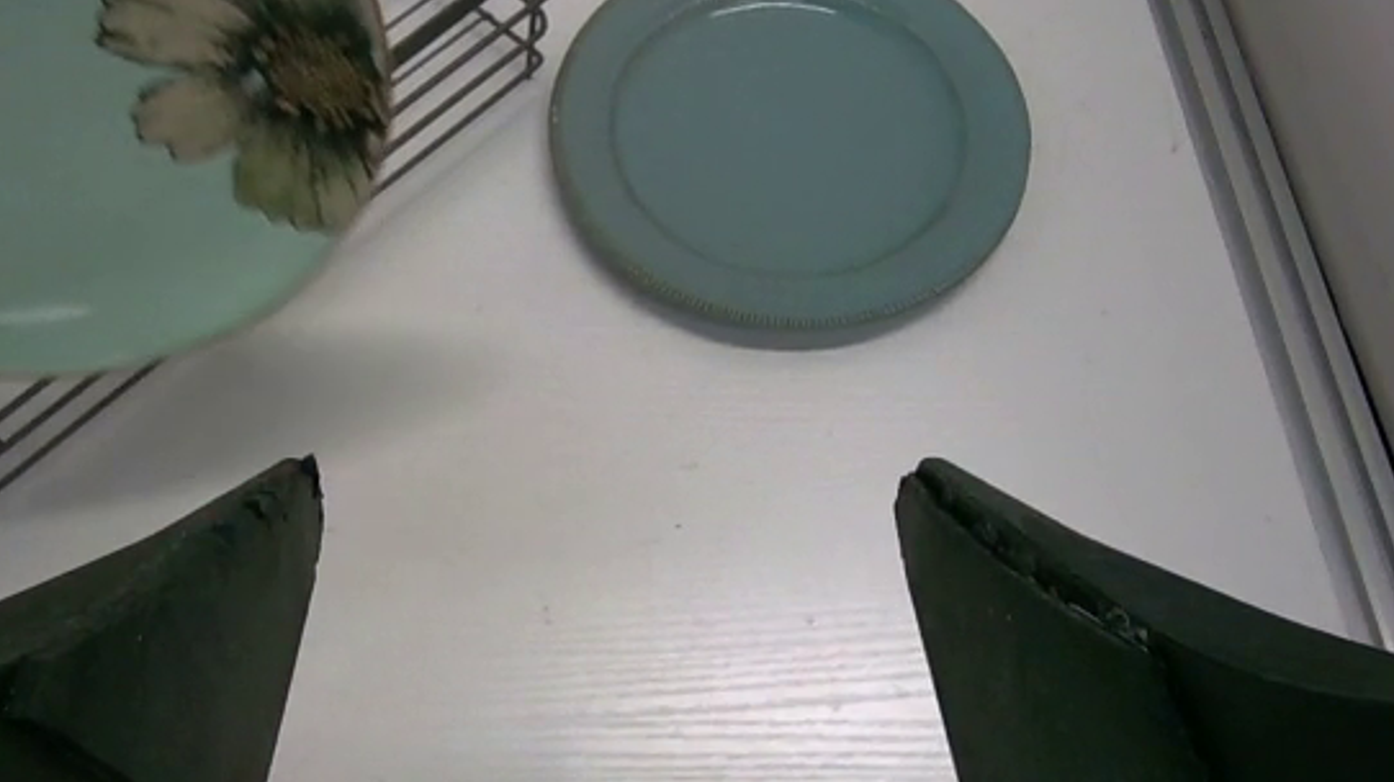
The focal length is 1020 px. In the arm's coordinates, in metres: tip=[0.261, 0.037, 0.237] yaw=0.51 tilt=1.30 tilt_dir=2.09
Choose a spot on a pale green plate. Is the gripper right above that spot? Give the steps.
Pale green plate: pixel (88, 63)
Spot straight below the gripper: (639, 684)
Error right in the image ≈ -0.138 m
Error up in the image ≈ 0.134 m
Image right, in the arm's axes = (cos(yaw), sin(yaw)) = (cos(0.51), sin(0.51)) = (0.873, 0.488)
Image up, in the arm's axes = (-sin(yaw), cos(yaw)) = (-0.488, 0.873)
Move = error right · image right + error up · image up = -0.138 · (0.873, 0.488) + 0.134 · (-0.488, 0.873) = (-0.186, 0.050) m
New position = tip + move = (0.261, 0.037) + (-0.186, 0.050) = (0.075, 0.087) m
Distance to move = √((-0.186)² + 0.050²) = 0.193 m
Lined up (within 0.02 m)? 0.193 ≥ 0.02, so no
